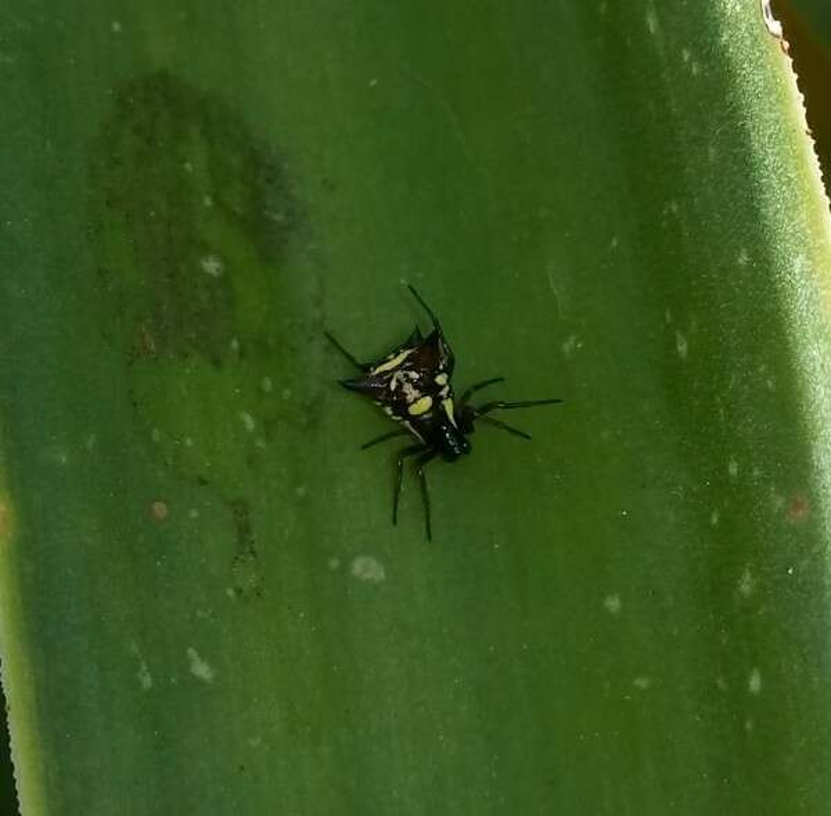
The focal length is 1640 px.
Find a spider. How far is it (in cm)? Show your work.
Position in the image: (427, 402)
Edge pixels: (407, 286), (457, 457)
Span in the image = √((457 − 407)² + (457 − 286)²) = 178 px
Real span ≈ 1.0 cm
Distance from the camera = focal length × real span / span in the image = 1640 × 1.0 / 178 = 9.2 cm
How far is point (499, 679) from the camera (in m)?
0.094
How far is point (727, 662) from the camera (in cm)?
9.5
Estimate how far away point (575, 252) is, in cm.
9.7
